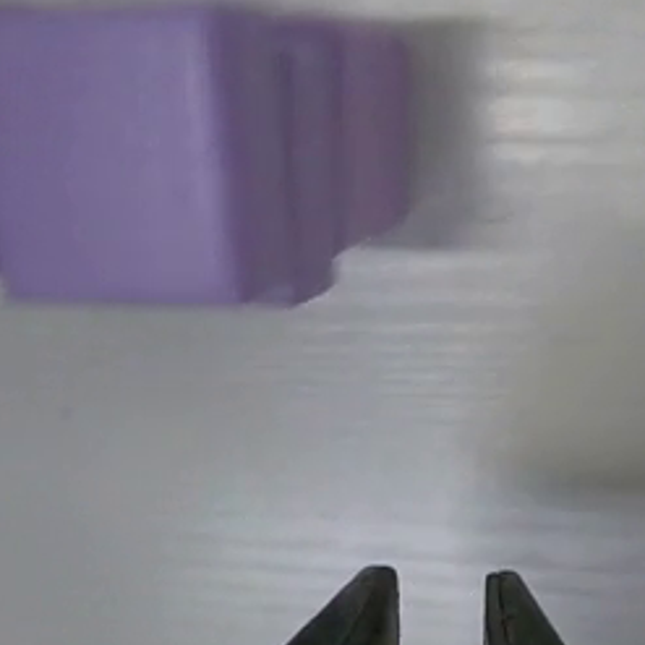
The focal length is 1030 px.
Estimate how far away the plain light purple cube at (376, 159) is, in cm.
14.3
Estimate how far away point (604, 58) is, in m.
0.15
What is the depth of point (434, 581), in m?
0.18
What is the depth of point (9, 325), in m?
0.18
